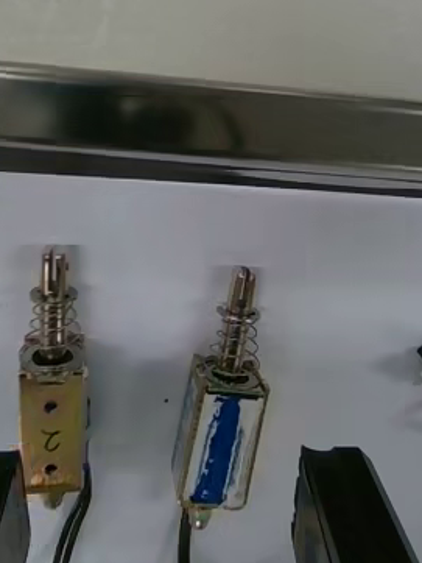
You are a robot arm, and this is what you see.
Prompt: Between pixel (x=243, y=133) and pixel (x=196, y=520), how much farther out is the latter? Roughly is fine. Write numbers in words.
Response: Six centimetres

